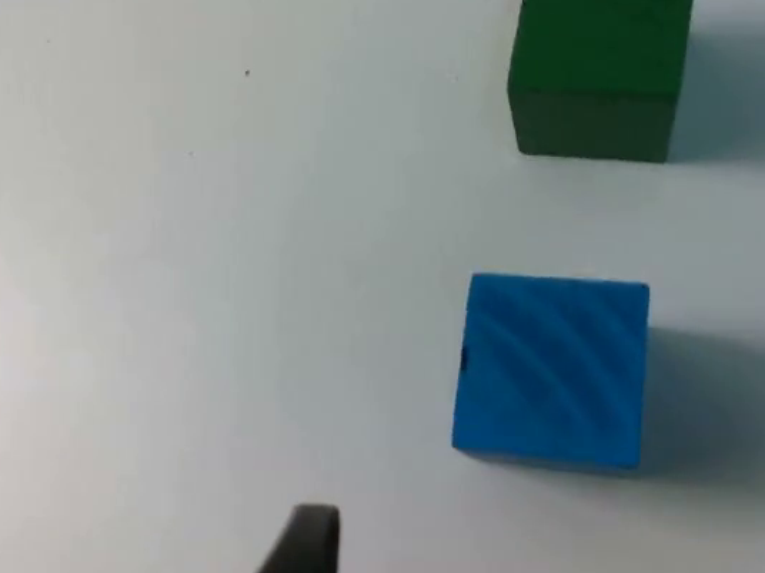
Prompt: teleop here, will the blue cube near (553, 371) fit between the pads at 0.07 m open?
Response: yes

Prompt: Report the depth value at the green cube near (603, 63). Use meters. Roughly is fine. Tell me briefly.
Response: The depth of the green cube near (603, 63) is 0.25 m.

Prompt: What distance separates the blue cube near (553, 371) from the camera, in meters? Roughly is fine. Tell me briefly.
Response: Seen from the camera, the blue cube near (553, 371) lies at a depth of 0.24 m.

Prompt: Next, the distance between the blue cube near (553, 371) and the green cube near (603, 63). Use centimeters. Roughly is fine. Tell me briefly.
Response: The blue cube near (553, 371) and the green cube near (603, 63) are 9 cm apart.

